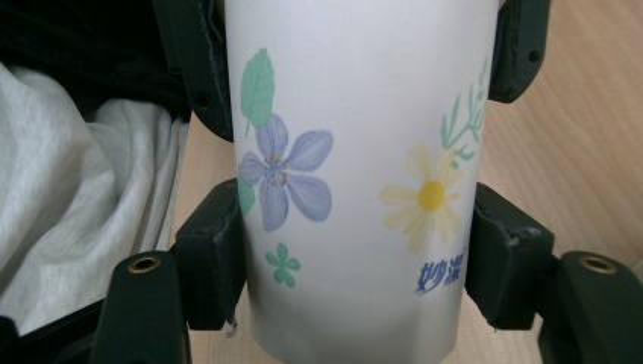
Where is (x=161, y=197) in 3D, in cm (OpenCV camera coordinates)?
(-10.5, 1.1, 21.6)

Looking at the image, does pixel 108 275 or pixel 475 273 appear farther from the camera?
pixel 108 275

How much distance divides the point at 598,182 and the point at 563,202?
0.023m

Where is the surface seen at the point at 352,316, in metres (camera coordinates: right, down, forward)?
(0.006, 0.028, 0.067)

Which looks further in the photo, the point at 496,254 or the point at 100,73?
the point at 100,73

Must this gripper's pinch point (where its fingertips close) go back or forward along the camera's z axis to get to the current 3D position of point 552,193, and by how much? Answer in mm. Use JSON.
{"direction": "forward", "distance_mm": 65}

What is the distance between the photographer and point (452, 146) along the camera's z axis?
0.198 ft

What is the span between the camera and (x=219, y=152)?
23.3 cm

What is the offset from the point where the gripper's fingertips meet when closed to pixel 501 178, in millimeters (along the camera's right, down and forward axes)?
(94, -9, 75)

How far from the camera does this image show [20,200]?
152mm

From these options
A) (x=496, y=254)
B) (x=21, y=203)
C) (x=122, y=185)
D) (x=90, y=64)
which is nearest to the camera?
(x=496, y=254)

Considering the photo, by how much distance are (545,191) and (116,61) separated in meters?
0.295

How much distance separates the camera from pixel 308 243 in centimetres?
6.5

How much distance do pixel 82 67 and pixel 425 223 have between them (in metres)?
0.257

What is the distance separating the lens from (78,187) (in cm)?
18.0

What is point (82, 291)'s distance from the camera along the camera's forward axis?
0.157 meters

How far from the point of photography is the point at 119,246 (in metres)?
0.177

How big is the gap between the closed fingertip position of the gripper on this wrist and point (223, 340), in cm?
11.1

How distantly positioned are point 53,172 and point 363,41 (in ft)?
0.592

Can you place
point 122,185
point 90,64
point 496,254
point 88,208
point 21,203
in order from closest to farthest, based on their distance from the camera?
point 496,254 → point 21,203 → point 88,208 → point 122,185 → point 90,64

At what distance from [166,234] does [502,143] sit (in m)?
0.218

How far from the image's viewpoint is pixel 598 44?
0.736 feet

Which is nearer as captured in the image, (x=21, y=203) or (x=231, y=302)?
(x=231, y=302)

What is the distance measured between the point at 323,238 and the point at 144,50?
266 mm

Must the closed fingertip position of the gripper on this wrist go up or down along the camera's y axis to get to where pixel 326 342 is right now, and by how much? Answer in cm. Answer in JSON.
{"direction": "down", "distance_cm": 2.8}

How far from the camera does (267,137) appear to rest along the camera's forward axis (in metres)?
0.062

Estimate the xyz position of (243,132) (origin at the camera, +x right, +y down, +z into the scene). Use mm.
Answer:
(-16, -10, 67)
